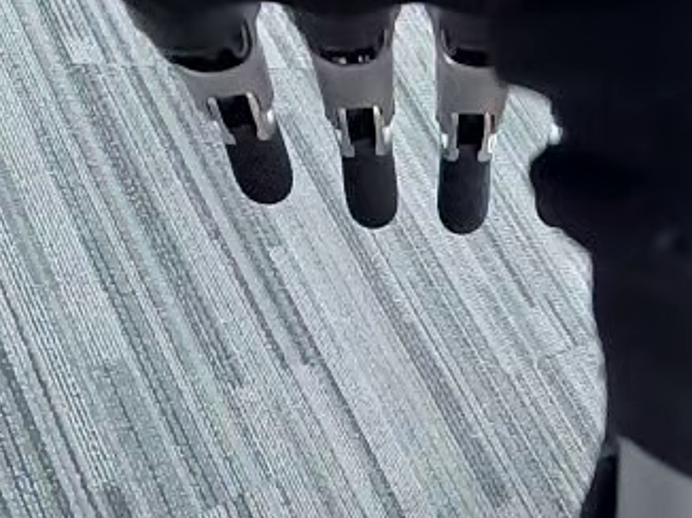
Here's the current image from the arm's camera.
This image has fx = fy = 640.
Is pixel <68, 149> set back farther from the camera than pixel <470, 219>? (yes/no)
yes
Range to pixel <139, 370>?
~588 millimeters
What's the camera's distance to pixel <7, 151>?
~655 millimeters
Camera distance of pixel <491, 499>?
~652 millimeters
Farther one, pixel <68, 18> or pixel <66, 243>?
pixel <68, 18>
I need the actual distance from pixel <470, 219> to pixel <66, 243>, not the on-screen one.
~521 millimeters
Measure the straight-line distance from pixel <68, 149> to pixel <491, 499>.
~550 millimeters
